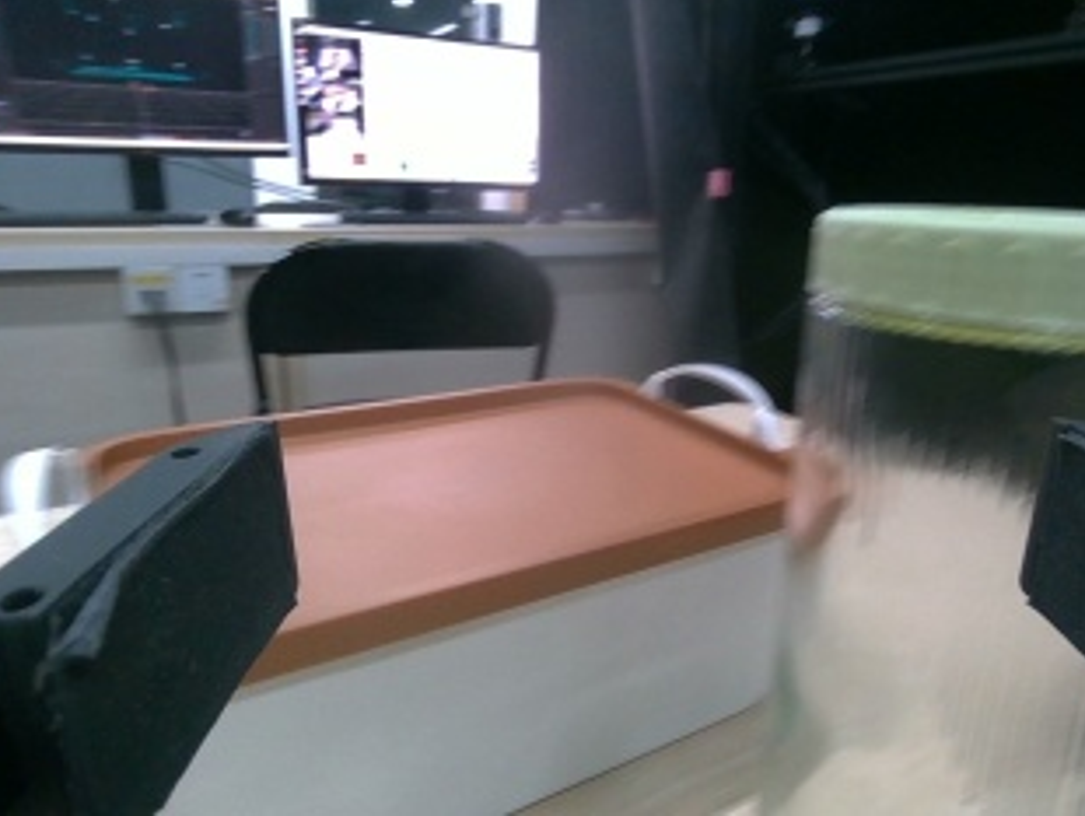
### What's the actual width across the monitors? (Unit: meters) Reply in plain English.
About 0.33 meters, judging by the image.

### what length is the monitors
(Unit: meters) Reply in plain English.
Around 0.57 meters long.

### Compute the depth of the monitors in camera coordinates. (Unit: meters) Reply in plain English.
Looks like 1.79 meters.

